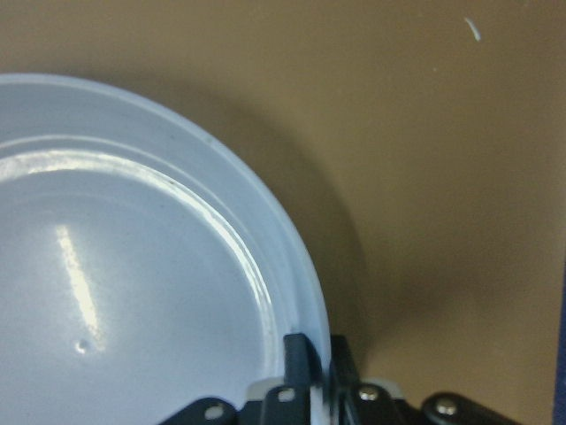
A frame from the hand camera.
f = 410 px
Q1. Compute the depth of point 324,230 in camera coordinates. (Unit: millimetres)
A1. 153 millimetres, roughly.

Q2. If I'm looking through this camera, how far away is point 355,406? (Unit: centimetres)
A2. Roughly 10.7 centimetres.

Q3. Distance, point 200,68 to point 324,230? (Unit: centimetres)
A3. Straight line: 7.3 centimetres.

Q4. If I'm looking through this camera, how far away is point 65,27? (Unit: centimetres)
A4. 14.2 centimetres.

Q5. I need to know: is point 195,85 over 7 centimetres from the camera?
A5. Yes.

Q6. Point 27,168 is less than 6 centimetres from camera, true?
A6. No.

